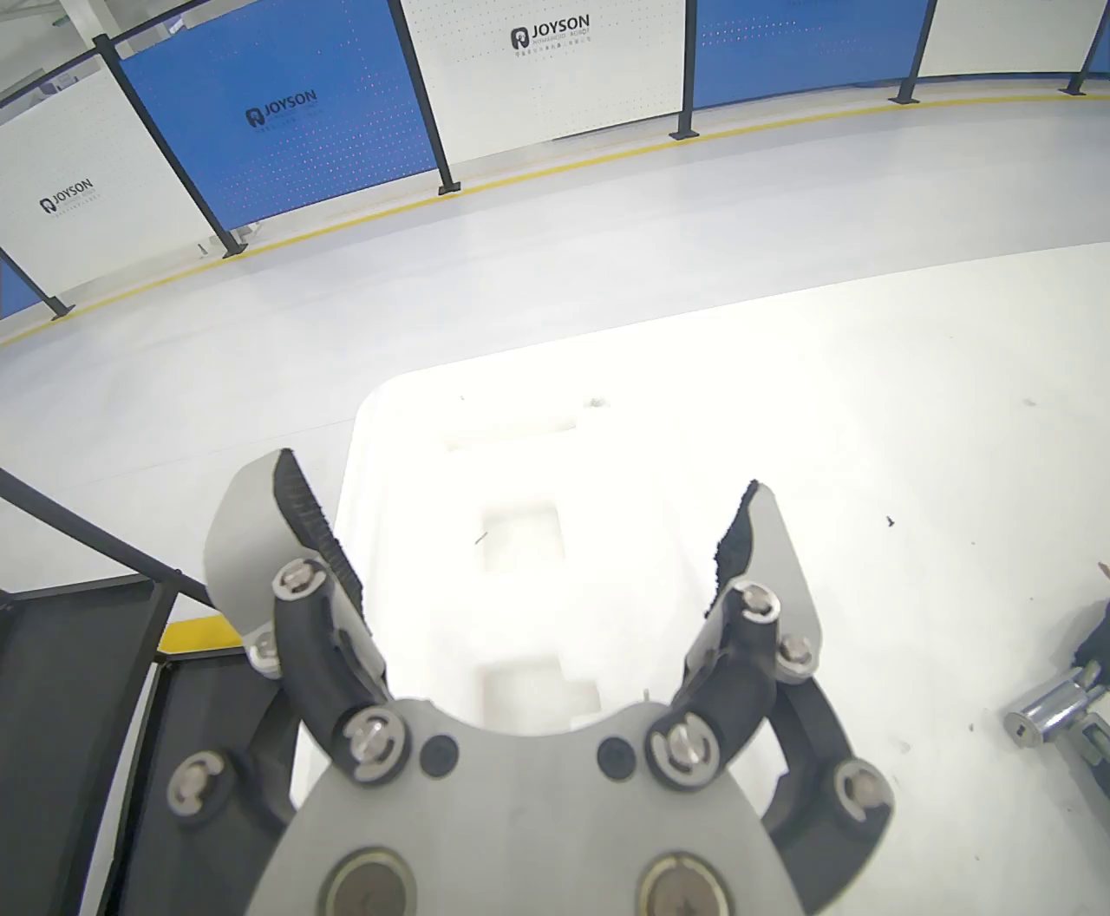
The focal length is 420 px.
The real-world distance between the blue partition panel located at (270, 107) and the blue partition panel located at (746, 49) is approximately 2452 millimetres.
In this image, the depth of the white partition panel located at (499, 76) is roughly 1973 millimetres.
